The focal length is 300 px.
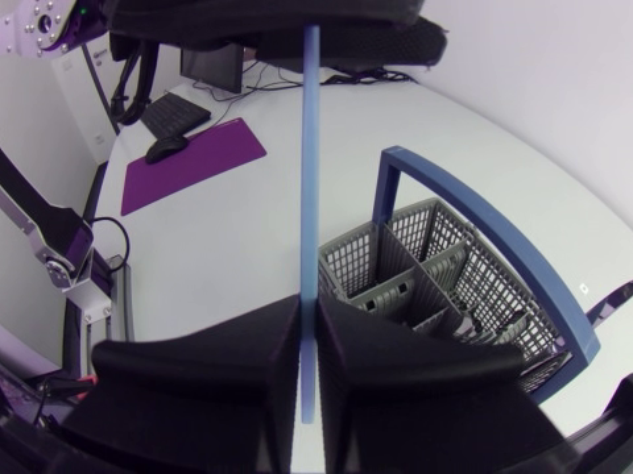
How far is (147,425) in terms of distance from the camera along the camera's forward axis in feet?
0.11

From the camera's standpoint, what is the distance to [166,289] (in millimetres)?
410

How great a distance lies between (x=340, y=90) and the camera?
0.84 metres

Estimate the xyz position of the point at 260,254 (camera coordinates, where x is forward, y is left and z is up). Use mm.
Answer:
(438, 82, -27)

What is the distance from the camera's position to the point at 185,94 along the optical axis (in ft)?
3.42

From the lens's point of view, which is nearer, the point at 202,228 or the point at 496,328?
the point at 496,328

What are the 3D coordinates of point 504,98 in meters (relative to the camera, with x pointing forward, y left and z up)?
(0.583, -0.473, 0.340)

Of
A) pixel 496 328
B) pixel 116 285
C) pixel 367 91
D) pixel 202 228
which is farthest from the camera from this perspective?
pixel 367 91

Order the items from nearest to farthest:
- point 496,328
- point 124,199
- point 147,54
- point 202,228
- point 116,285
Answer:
point 147,54, point 496,328, point 116,285, point 202,228, point 124,199

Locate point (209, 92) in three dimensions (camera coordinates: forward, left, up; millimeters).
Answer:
(998, 411, 548)

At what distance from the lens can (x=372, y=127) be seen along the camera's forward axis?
66.2 cm

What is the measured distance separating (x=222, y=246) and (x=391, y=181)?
0.31 meters

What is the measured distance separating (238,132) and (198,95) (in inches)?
18.32

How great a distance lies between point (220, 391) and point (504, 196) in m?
0.56

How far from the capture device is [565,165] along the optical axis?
1.642 feet

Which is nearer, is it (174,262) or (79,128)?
(174,262)

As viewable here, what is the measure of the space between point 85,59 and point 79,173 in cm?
96.5

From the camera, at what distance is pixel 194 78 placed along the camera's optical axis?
39.00 inches

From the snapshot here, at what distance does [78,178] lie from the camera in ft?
5.94

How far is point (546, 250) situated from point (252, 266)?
0.46m

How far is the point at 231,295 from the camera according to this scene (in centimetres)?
39.4

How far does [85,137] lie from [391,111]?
2676 millimetres

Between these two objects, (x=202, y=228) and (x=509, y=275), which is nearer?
(x=509, y=275)
